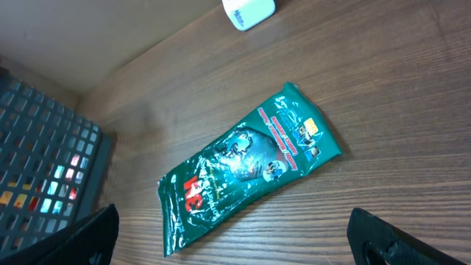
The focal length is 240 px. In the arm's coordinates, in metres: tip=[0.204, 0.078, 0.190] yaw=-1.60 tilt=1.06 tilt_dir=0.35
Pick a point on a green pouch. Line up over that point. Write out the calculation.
Green pouch: at (278, 144)
Where the gripper would land: (343, 248)
Error right in the picture ≈ -0.054 m
Error up in the picture ≈ 0.126 m
Picture right, in the arm's axes = (cos(yaw), sin(yaw)) = (cos(-1.60), sin(-1.60)) = (-0.029, -1.000)
Picture up, in the arm's axes = (-sin(yaw), cos(yaw)) = (1.000, -0.029)
Move = error right * picture right + error up * picture up = -0.054 * (-0.029, -1.000) + 0.126 * (1.000, -0.029) = (0.128, 0.050) m
New position = tip + move = (0.204, 0.078) + (0.128, 0.050) = (0.332, 0.128) m
Distance to move = sqrt(0.128^2 + 0.050^2) = 0.137 m
Lined up before the move (within 0.02 m)? 0.137 >= 0.02, so no
